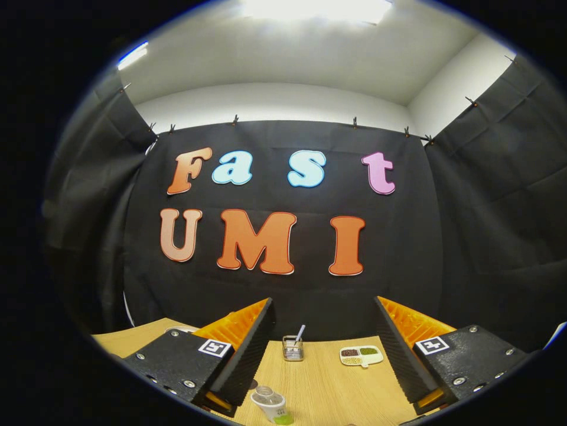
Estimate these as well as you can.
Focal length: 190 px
Of pixel (345, 277) and pixel (210, 119), the more distant from the viewpoint is pixel (210, 119).
When pixel (327, 116) and pixel (439, 262) are compared by camera distance, the farther is pixel (327, 116).
The camera is separated from pixel (266, 100) by 5.7 ft.
From the lens, pixel (370, 323) is about 2.1 ft away.
